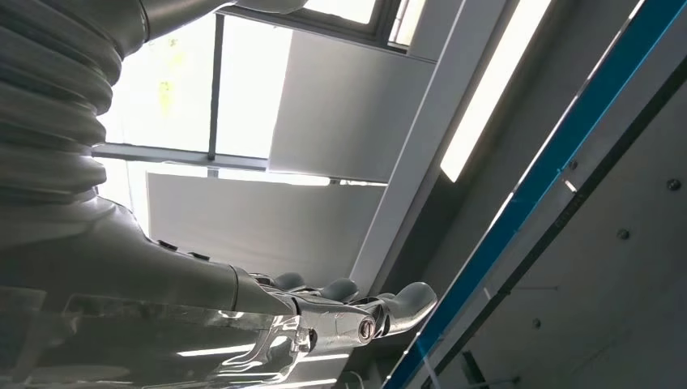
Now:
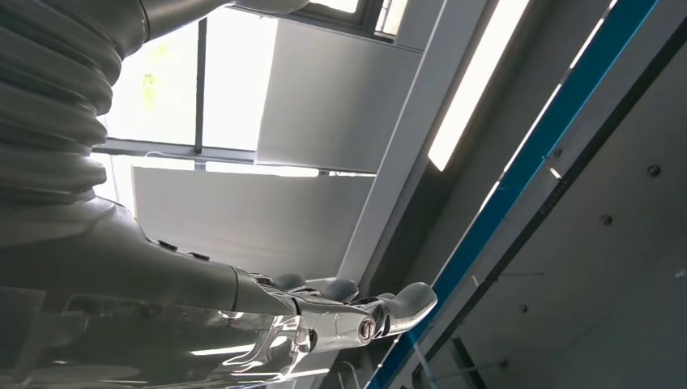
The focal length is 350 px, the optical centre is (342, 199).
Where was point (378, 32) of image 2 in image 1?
[392, 42]
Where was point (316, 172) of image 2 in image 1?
[327, 180]
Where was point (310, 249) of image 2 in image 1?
[320, 257]
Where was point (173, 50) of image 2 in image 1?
[189, 59]
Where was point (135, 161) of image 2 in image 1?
[150, 167]
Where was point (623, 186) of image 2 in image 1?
[641, 200]
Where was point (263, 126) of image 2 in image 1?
[276, 134]
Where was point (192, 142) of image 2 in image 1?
[205, 149]
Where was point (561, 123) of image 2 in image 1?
[577, 136]
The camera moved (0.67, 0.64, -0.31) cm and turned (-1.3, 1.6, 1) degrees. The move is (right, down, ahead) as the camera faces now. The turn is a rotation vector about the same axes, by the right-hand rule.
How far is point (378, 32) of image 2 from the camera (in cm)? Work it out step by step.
In image 1: (392, 42)
Lens distortion: small
Without the rotation = (392, 42) rotated by (1.3, -1.6, -1) degrees = (380, 32)
Shift in x = 380 - 378 = 2 px, too small to triangulate
Depth ≈ 208.2 cm
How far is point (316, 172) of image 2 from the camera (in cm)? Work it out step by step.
In image 1: (327, 180)
Lens distortion: small
Without the rotation = (327, 180) rotated by (1.3, -1.6, -1) degrees = (317, 172)
Shift in x = 317 - 316 = 1 px, too small to triangulate
Depth ≈ 245.1 cm
